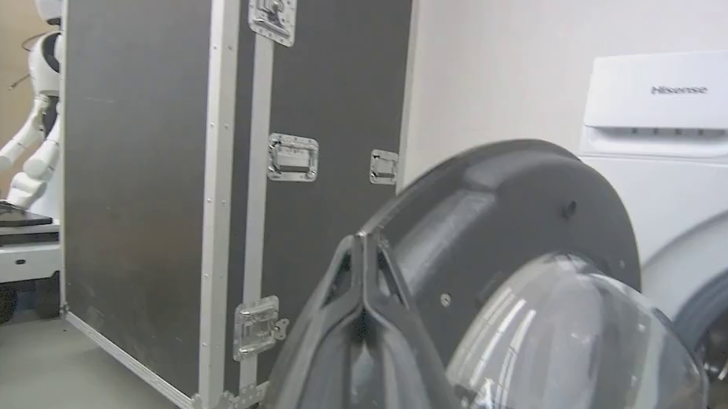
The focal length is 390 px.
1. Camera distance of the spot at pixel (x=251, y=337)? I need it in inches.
33.7 in
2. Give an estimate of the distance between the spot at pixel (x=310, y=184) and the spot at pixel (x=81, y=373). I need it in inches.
40.3 in
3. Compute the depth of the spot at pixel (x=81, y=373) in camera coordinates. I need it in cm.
120.7 cm
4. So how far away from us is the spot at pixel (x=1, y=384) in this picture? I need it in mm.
1110 mm
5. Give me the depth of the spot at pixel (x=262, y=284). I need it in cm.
86.2 cm
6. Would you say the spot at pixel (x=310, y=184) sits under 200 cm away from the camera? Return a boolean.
true
